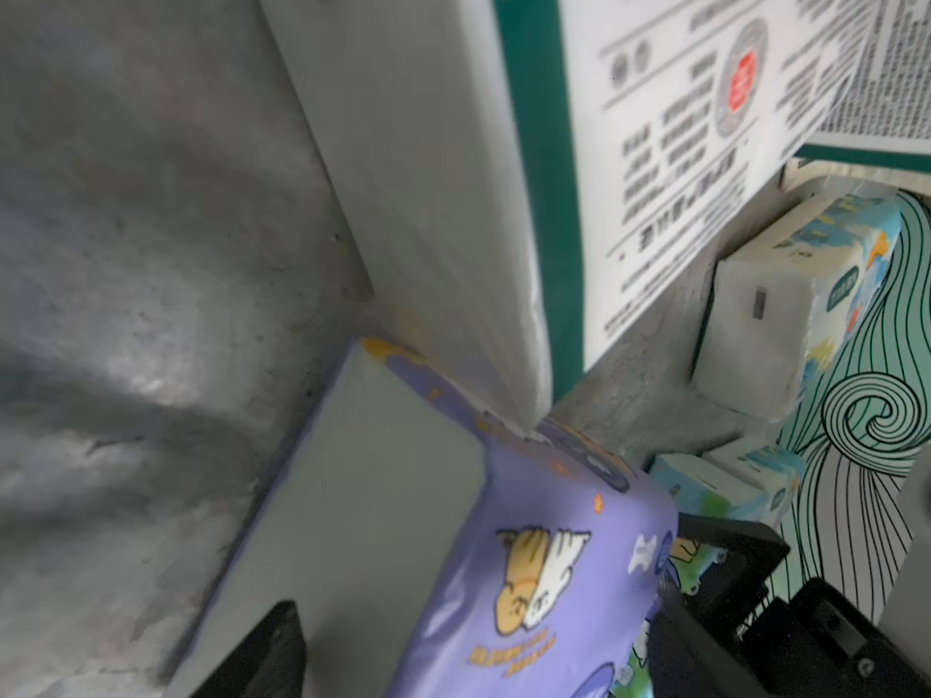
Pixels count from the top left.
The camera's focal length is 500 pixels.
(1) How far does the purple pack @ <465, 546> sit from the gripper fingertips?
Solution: 2.0 cm, roughly.
